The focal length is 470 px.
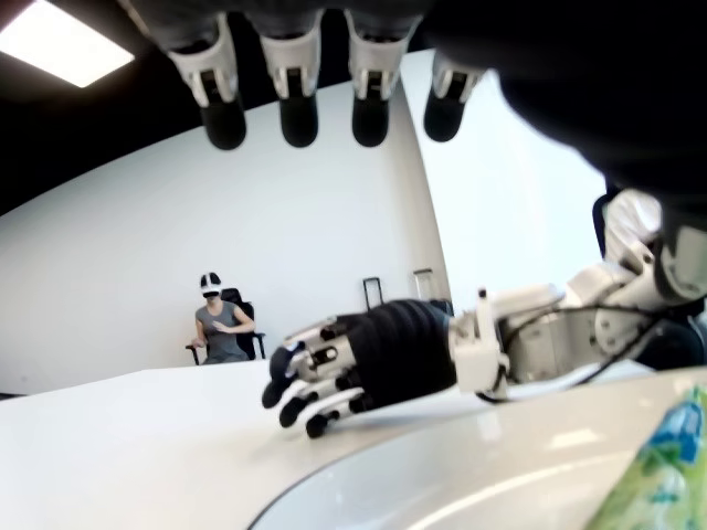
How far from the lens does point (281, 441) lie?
0.277 metres

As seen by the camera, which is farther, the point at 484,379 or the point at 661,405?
the point at 484,379

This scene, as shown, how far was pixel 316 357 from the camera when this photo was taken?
0.270 metres

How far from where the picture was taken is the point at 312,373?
0.884ft

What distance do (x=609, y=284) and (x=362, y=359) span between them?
0.160 meters

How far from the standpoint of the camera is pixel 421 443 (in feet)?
0.480

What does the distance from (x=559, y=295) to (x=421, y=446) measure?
155 millimetres

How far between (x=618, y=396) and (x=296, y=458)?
17.1 cm

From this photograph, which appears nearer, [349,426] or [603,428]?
[603,428]

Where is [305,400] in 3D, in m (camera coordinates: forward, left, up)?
(0.278, 0.028, -0.083)

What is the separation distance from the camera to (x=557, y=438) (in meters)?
0.157

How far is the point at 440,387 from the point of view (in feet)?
0.867

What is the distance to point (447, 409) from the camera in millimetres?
288

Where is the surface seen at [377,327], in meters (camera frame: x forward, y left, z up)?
(0.264, -0.015, -0.034)

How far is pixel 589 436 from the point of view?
15.4cm

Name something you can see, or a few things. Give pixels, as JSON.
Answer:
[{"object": "seated person", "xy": [221, 330]}]

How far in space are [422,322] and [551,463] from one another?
0.411ft
